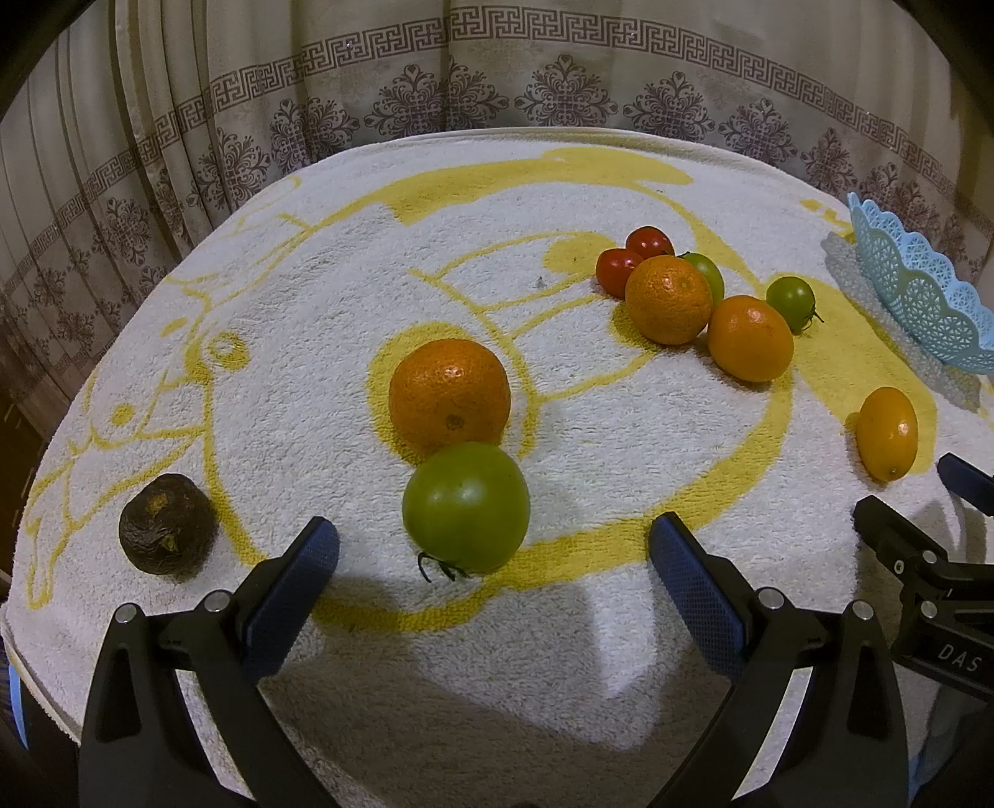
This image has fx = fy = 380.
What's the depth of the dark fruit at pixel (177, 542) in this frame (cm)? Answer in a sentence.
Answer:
The dark fruit at pixel (177, 542) sits about 8.9 cm away.
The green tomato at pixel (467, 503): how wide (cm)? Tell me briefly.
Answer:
Roughly 3.3 cm.
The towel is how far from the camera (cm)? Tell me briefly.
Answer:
Approximately 8.5 cm.
